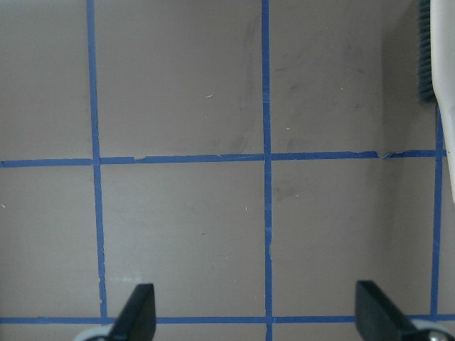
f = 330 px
The end effector points straight at the brush handle at (444, 49) after shifting twenty-four centimetres to the right and eighteen centimetres up.
The forward distance from the fingertips along the gripper's pointing direction to the brush handle at (444, 49) is twenty-five centimetres.
